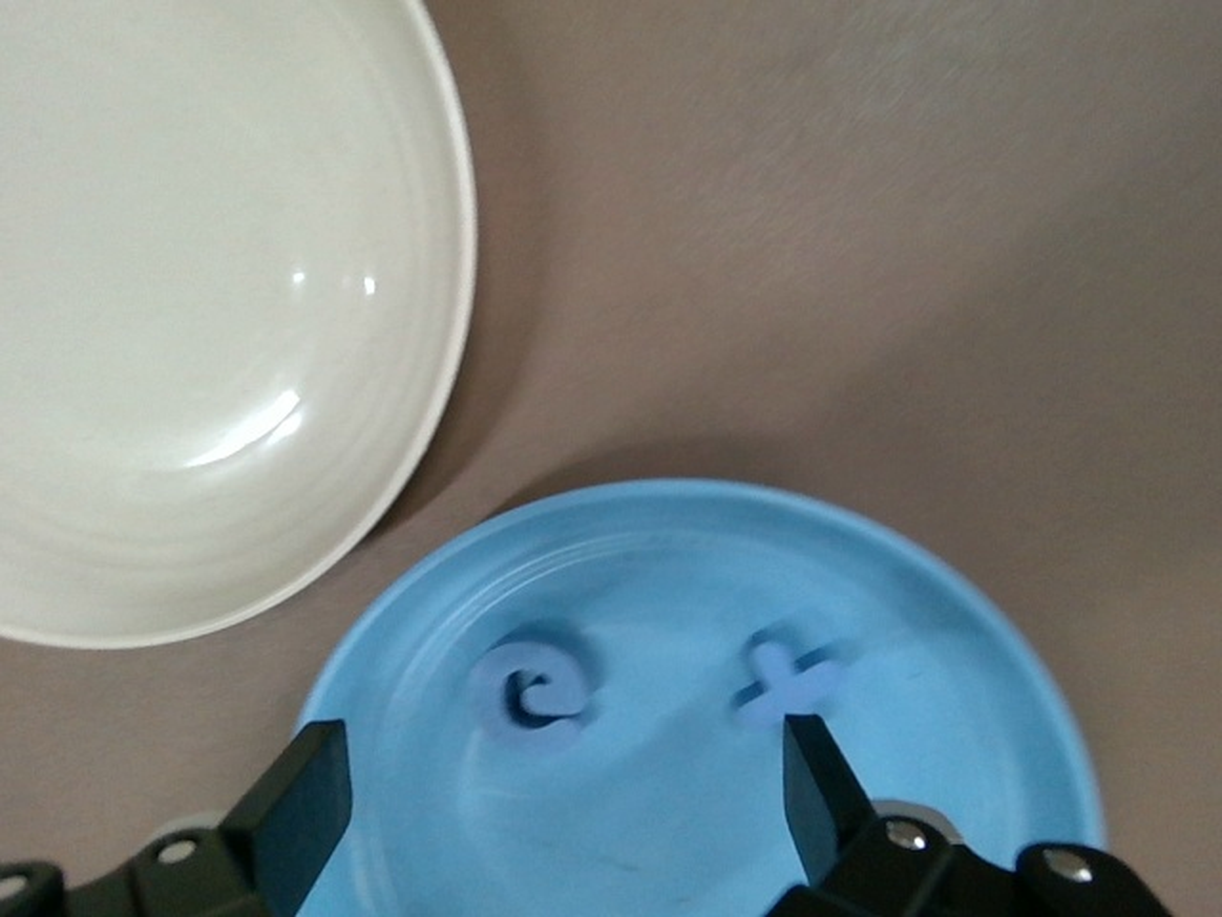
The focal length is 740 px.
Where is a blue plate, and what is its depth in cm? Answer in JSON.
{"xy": [655, 581], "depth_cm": 19.2}
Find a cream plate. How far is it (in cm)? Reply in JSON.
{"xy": [239, 199], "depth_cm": 18.8}
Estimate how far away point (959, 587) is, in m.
0.164
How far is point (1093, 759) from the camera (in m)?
0.198
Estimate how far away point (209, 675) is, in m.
0.214
